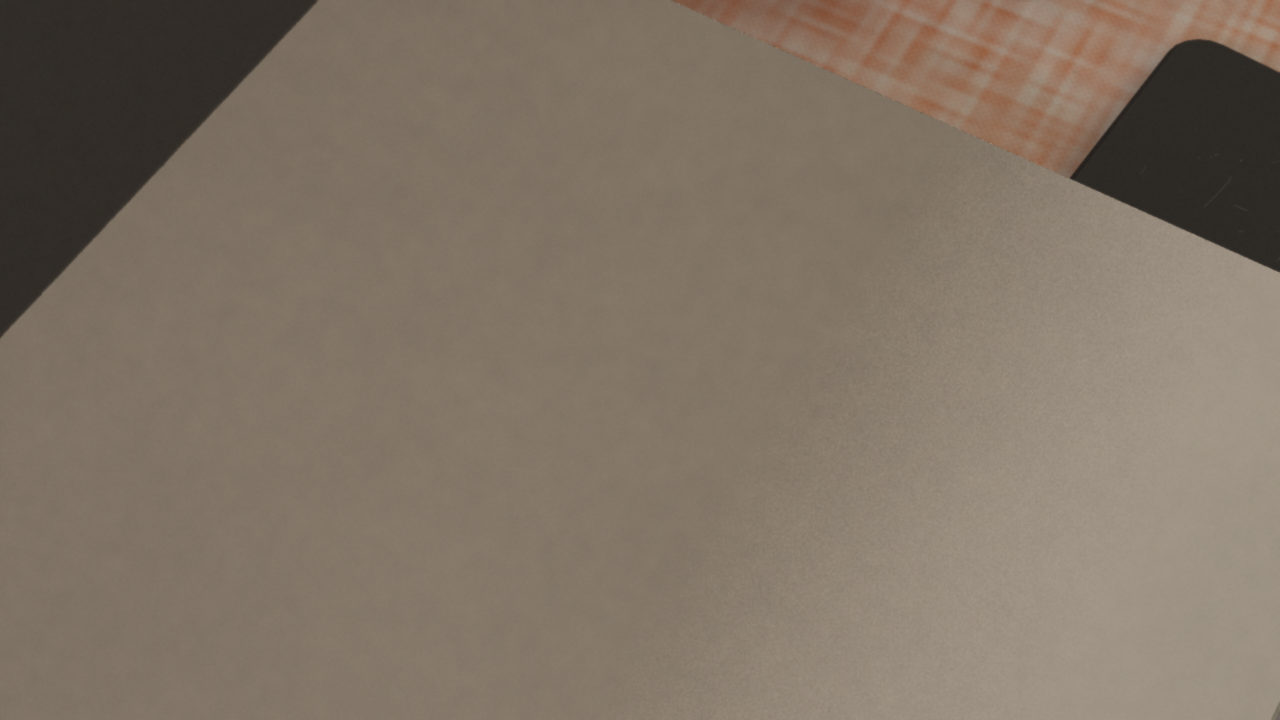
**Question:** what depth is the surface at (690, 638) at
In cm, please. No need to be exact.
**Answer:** 36 cm.

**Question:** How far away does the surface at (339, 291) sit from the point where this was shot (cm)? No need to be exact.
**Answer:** 40 cm.

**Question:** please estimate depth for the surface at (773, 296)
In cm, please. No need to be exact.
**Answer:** 40 cm.

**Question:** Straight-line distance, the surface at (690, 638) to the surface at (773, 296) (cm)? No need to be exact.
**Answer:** 8 cm.

